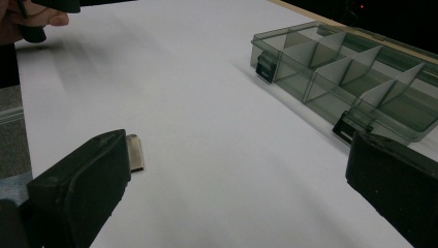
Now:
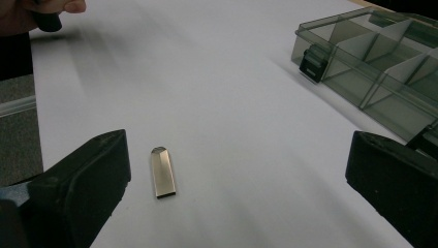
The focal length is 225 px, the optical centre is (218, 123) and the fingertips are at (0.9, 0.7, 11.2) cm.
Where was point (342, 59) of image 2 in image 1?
[286, 62]
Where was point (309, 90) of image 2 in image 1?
[263, 89]
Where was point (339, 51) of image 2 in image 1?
[283, 56]
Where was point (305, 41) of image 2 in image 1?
[259, 49]
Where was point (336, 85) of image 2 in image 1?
[286, 85]
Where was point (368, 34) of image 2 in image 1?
[308, 43]
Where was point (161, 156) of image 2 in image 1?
[132, 141]
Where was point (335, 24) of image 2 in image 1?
[286, 35]
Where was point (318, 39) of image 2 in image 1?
[269, 47]
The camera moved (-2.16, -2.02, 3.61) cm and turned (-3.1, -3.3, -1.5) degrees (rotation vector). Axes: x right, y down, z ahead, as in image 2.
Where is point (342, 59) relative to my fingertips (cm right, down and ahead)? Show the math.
In image 1: (286, 62)
Lens distortion: small
Without the rotation = (286, 62) rotated by (3.1, 3.3, 1.5) degrees = (303, 49)
Parallax in x = 303 - 342 = -39 px
Pixels from centre = 303 - 218 = 85 px
Depth = (focal length * move right - pixels from centre * move ahead) / parallax = (225 * (-2.16) - 85 * 3.61) / (-39) = (-486 - 306.85) / (-39) = -792.85 / (-39) = 20.3 cm
Right of the camera = (x - centre x) * depth / focal length = (342 - 218) * 20.3 / 225 = 11.2 cm
Down from the camera = (y - centre y) * depth / focal length = (59 - 123) * 20.3 / 225 = -5.8 cm
Offset = (right, down, depth) - fingertips = (11.2, -5.8, 20.3) - (0.9, 0.7, 11.2) = (10.3, -6.5, 9.1) cm
If I closed now, would that point be between the fingertips? no
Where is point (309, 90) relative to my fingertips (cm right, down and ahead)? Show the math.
In image 1: (263, 89)
Lens distortion: small
Without the rotation = (263, 89) rotated by (3.1, 3.3, 1.5) degrees = (278, 77)
Parallax in x = 278 - 309 = -31 px
Pixels from centre = 278 - 218 = 60 px
Depth = (focal length * move right - pixels from centre * move ahead) / parallax = (225 * (-2.16) - 60 * 3.61) / (-31) = (-486 - 216.6) / (-31) = -702.6 / (-31) = 22.7 cm
Right of the camera = (x - centre x) * depth / focal length = (309 - 218) * 22.7 / 225 = 9.2 cm
Down from the camera = (y - centre y) * depth / focal length = (90 - 123) * 22.7 / 225 = -3.3 cm
Offset = (right, down, depth) - fingertips = (9.2, -3.3, 22.7) - (0.9, 0.7, 11.2) = (8.3, -4.0, 11.5) cm
If I closed now, would that point be between the fingertips? no
